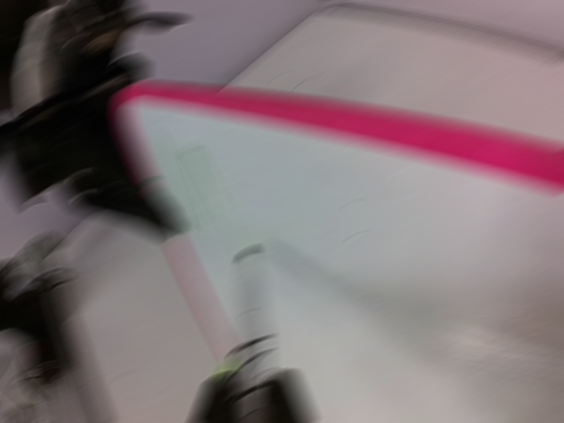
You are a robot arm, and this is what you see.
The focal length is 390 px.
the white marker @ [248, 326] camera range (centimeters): 10.2
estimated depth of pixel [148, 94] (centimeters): 14.3
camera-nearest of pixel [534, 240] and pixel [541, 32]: pixel [534, 240]
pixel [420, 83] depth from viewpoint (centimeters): 48.5
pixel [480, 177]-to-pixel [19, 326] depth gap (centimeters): 38.0
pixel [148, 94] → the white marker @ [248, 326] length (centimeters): 9.7
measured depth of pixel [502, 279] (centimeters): 7.7
